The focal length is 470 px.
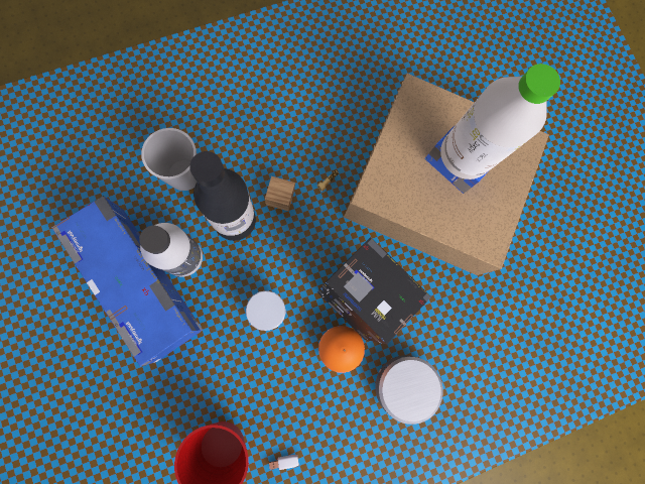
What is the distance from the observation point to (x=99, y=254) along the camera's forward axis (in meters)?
0.57

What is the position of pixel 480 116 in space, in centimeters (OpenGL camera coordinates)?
(15.0, 11.9, -44.8)

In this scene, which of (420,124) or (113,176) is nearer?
(420,124)

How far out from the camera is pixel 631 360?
672 mm

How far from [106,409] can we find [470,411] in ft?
1.59

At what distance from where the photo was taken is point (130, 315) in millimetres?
565

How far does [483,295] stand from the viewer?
2.209 feet

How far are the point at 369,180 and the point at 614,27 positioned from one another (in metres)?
0.52

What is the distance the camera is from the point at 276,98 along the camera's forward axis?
2.309ft

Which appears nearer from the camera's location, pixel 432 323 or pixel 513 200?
pixel 513 200

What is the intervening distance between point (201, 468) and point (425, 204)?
43.6cm

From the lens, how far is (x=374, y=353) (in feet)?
2.13

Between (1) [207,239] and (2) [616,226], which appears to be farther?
(2) [616,226]

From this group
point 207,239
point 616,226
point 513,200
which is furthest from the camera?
point 616,226

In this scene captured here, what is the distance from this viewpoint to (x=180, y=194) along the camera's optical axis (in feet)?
2.19

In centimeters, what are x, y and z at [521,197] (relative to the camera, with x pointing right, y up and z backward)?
(26.1, 5.9, -61.6)

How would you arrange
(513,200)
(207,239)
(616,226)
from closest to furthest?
(513,200) < (207,239) < (616,226)

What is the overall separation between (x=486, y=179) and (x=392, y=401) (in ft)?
1.03

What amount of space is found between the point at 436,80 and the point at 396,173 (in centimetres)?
21.5

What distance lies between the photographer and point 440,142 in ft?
1.85

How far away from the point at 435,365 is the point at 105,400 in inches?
17.50

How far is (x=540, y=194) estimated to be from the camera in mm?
706

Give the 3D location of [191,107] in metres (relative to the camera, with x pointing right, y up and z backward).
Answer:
(-0.192, 0.198, -0.692)
